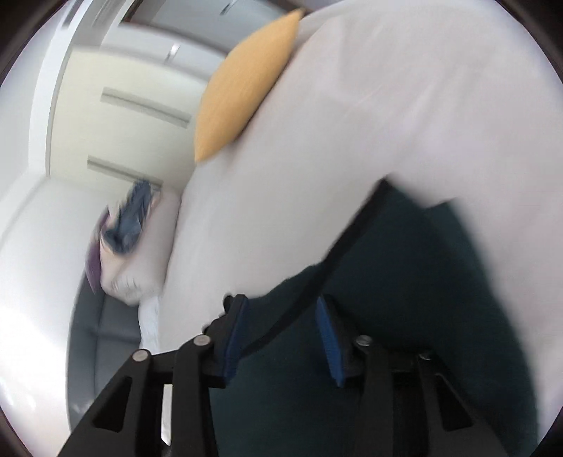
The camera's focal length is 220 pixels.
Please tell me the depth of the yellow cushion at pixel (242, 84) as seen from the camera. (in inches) Maybe 14.7in.
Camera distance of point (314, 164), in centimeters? Point (314, 164) sits about 19.4cm away.
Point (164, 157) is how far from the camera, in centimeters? It's 175.5cm away.
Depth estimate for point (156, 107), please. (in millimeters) 1392mm or so.
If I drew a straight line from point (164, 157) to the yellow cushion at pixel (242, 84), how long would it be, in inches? roughly 72.0in
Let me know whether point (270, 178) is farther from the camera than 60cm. No
